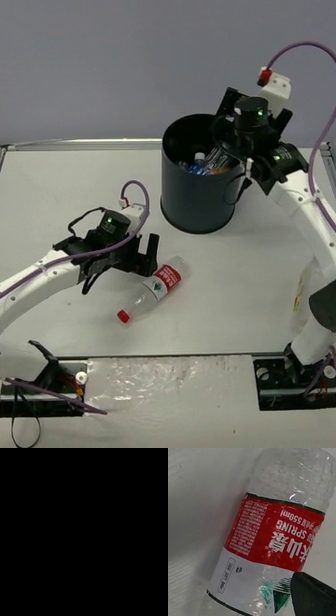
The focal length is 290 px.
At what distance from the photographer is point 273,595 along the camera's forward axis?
0.202 metres

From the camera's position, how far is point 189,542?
9.27 inches

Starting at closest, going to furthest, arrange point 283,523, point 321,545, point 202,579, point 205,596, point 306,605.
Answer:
point 306,605, point 283,523, point 205,596, point 202,579, point 321,545

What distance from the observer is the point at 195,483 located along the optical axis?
0.759 ft

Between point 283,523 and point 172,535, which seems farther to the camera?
point 172,535

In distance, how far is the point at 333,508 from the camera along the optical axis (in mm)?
283

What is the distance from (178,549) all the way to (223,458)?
83 millimetres

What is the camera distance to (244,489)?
0.247 meters

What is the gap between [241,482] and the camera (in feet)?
0.806

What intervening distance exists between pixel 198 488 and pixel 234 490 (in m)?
0.031

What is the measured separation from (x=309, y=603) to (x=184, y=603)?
145 millimetres

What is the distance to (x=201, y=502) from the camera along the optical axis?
23.5cm

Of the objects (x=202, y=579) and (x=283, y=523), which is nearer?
(x=283, y=523)

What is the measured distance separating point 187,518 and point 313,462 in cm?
10.4

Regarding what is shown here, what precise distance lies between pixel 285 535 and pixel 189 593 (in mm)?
99

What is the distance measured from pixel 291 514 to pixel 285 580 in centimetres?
4.6

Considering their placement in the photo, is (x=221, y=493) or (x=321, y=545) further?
(x=321, y=545)

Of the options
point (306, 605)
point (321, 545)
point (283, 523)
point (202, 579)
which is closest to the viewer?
point (306, 605)

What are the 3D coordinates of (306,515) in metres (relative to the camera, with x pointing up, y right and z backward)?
(0.011, 0.037, -0.205)

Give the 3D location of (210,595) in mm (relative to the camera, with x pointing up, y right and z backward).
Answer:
(-47, -31, -211)

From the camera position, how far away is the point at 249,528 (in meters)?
0.205

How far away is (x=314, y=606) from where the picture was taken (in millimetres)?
120

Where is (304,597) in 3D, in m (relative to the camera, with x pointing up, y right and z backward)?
(-0.030, 0.023, -0.133)
